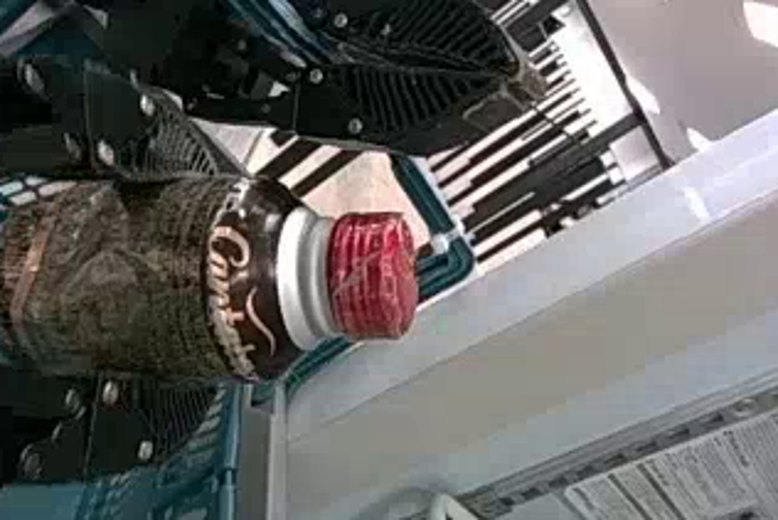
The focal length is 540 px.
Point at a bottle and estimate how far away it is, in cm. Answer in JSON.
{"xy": [185, 277], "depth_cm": 12.4}
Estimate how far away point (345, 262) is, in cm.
12.6
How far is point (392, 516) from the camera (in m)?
0.27
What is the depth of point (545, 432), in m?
0.23
